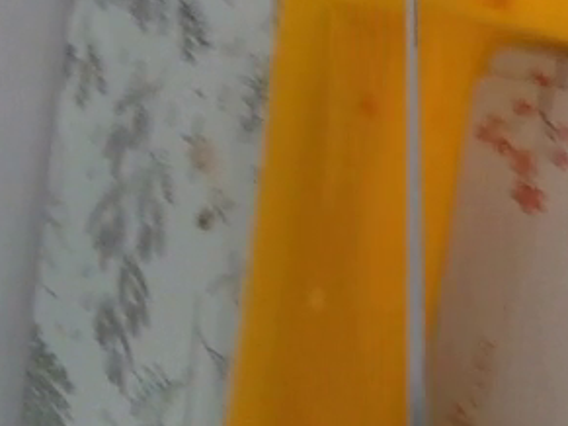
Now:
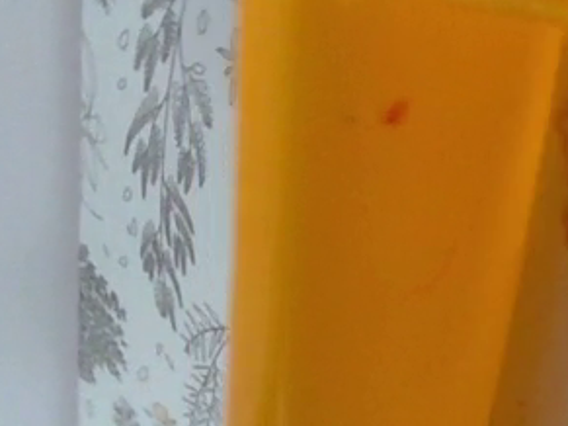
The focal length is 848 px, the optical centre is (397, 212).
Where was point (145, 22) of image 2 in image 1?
[117, 118]
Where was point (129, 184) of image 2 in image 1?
[89, 261]
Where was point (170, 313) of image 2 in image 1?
[120, 378]
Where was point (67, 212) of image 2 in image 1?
[22, 294]
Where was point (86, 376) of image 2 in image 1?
out of view
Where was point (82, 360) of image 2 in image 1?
out of view
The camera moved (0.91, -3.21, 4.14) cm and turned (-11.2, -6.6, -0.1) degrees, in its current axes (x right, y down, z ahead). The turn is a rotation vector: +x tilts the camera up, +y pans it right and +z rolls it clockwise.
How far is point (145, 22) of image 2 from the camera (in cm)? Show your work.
Match in image 1: (117, 118)
Lens distortion: small
Without the rotation = (117, 118) rotated by (11.2, 6.6, 0.1) degrees = (213, -51)
Parallax in y = -51 − 22 = -73 px
Pixels from centre = -51 − 212 = -263 px
Depth = (focal length × move down − pixels from centre × move ahead) ÷ parallax = (848 × (-3.21) − (-263) × 4.14) ÷ (-73) = (-2722.08 − (-1088.82)) ÷ (-73) = -1633.26 ÷ (-73) = 22.4 cm
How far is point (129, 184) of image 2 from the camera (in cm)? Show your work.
Match in image 1: (89, 261)
Lens distortion: small
Without the rotation = (89, 261) rotated by (11.2, 6.6, 0.1) degrees = (194, 95)
Parallax in y = 95 − 184 = -89 px
Pixels from centre = 95 − 212 = -117 px
Depth = (focal length × move down − pixels from centre × move ahead) ÷ parallax = (848 × (-3.21) − (-117) × 4.14) ÷ (-89) = (-2722.08 − (-484.38)) ÷ (-89) = -2237.7 ÷ (-89) = 25.1 cm
